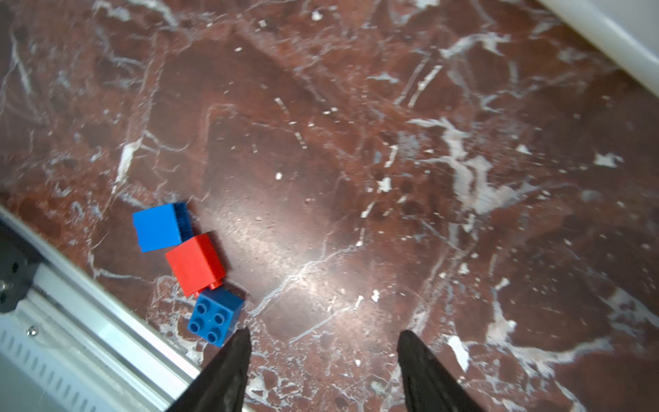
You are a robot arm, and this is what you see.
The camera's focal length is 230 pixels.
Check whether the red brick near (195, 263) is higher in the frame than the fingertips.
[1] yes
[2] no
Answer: [1]
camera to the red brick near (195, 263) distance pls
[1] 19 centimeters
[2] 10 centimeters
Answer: [1]
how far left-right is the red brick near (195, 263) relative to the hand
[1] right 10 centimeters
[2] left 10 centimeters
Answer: [2]
